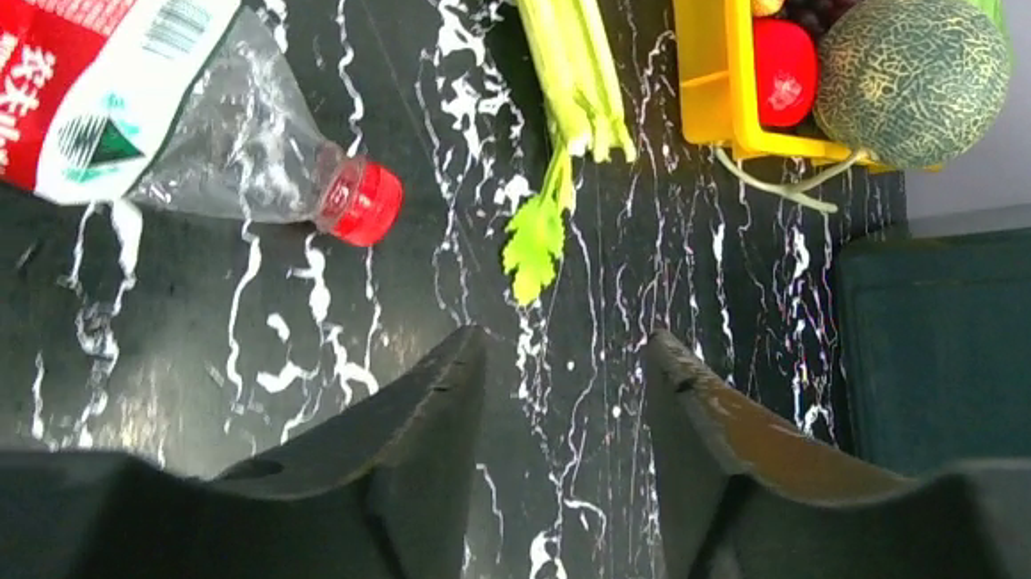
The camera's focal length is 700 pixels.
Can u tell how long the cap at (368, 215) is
3.1 cm

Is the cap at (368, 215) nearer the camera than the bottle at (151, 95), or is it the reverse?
the bottle

